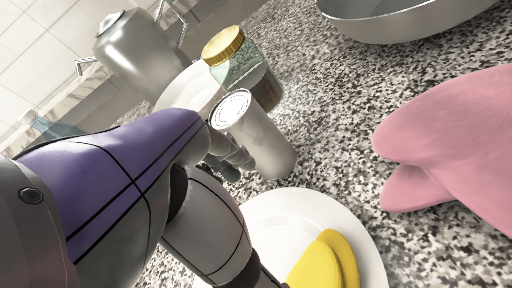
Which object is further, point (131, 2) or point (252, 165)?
point (131, 2)

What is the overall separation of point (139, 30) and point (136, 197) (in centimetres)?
77.0

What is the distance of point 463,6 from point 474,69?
0.08 metres

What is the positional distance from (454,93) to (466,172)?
0.10 m

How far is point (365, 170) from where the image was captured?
1.135 ft

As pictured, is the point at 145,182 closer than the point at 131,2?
Yes

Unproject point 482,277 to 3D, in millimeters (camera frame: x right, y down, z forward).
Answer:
(200, 118, 229)

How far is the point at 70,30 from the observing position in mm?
1132

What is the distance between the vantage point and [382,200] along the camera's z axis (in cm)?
30.3

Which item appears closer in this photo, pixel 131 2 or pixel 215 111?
pixel 215 111

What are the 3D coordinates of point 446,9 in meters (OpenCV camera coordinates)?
(0.242, -0.171, 0.330)

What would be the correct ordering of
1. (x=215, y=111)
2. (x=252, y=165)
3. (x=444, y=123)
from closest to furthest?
1. (x=252, y=165)
2. (x=444, y=123)
3. (x=215, y=111)

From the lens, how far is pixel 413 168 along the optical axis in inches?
11.43

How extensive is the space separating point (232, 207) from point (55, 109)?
1.36 meters

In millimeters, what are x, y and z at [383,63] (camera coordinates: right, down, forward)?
(216, -136, 440)

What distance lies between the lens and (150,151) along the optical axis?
8.0 cm

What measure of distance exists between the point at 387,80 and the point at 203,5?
1054 mm

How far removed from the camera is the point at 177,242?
86 mm

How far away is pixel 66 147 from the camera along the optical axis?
65 mm

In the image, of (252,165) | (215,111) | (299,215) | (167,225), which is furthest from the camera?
(215,111)

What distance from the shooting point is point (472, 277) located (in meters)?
0.23

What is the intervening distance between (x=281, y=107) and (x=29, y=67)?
1297 millimetres

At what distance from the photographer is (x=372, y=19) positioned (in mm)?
364
